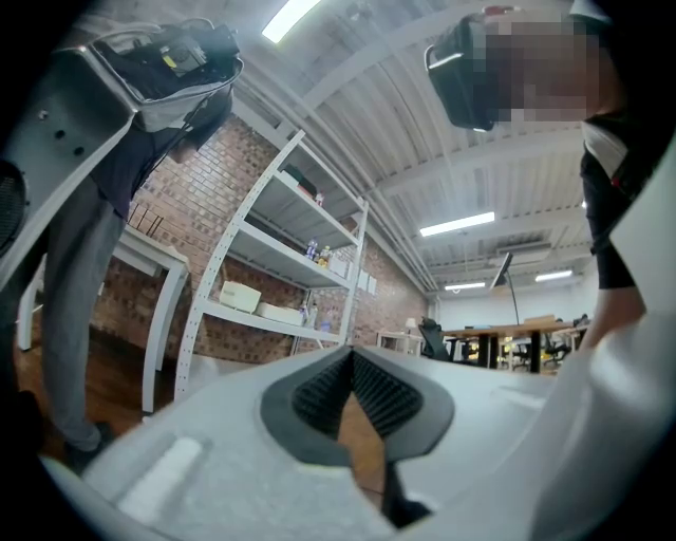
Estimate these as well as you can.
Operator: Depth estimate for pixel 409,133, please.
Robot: 1.548 metres
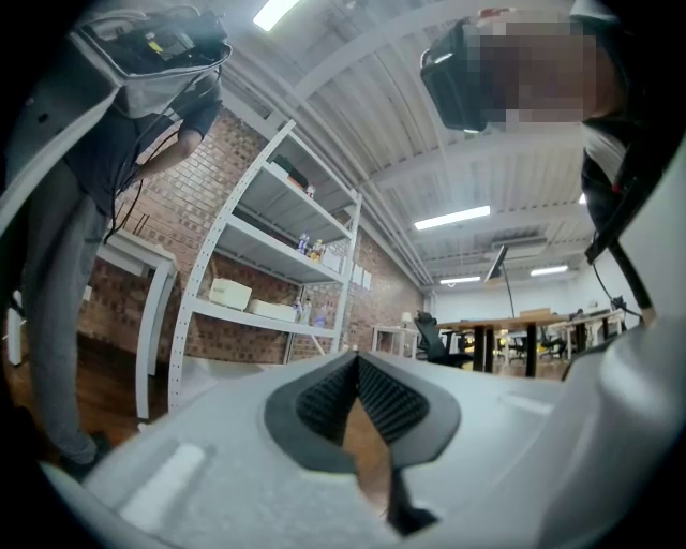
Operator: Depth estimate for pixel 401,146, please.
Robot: 1.763 metres
